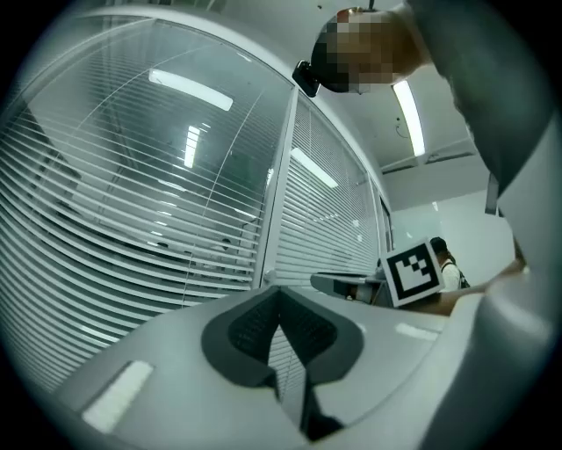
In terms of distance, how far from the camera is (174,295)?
19.8 centimetres

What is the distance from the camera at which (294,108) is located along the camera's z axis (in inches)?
21.37

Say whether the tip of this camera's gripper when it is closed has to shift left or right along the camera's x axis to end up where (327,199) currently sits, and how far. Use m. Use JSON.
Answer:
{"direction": "right", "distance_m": 0.207}

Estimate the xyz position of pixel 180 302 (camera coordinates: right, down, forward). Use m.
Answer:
(-0.197, 0.155, 0.199)

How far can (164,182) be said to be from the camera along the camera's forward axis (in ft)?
0.71

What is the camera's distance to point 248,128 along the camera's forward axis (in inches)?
14.92

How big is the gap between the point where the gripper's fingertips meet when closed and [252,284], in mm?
226

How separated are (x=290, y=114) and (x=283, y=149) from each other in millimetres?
256

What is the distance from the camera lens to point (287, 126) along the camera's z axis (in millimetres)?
476

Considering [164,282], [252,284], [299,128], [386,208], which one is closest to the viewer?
[164,282]

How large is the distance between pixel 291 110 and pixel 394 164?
258.8 cm

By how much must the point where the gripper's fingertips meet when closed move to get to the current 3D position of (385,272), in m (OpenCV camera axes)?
(0.113, 0.004, 0.017)

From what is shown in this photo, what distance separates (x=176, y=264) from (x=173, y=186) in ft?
0.52

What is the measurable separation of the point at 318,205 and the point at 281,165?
0.23 metres

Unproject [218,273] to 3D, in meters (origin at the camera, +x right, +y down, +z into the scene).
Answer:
(-0.137, 0.109, 0.262)

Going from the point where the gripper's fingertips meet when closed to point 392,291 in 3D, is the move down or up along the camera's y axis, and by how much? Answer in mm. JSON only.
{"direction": "down", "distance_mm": 22}

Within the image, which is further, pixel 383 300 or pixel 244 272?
pixel 244 272

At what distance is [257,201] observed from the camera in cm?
36.1

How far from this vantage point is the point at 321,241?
19.77 inches

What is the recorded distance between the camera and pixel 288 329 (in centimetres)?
8.9

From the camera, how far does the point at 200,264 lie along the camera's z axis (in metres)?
0.25

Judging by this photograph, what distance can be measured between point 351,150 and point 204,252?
4.316 feet

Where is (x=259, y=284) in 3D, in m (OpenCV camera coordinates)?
(-0.052, 0.144, 0.297)

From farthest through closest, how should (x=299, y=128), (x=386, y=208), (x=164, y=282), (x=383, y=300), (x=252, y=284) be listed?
(x=386, y=208)
(x=299, y=128)
(x=252, y=284)
(x=164, y=282)
(x=383, y=300)

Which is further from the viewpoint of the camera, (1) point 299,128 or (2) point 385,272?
(1) point 299,128

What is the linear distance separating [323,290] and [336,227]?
0.45 meters

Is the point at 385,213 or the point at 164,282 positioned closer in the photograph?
the point at 164,282
